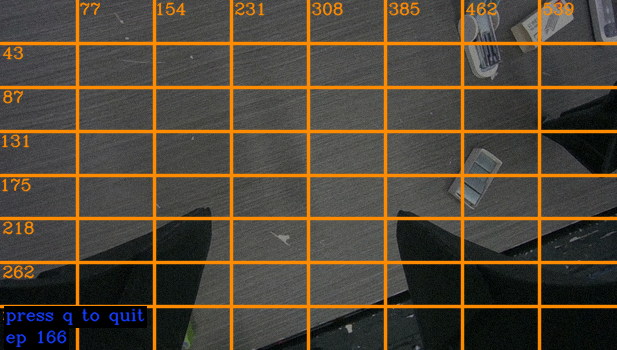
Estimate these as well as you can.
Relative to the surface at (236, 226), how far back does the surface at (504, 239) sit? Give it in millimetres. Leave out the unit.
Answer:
49
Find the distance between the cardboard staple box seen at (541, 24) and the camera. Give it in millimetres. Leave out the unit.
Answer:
317
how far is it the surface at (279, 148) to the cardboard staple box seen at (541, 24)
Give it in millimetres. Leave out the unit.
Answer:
296
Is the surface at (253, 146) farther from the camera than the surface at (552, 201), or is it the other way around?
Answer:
surface at (552, 201)
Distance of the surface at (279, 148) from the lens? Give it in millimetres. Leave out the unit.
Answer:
302
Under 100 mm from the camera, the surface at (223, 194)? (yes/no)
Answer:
no
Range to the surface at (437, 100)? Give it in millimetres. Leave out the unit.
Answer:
324
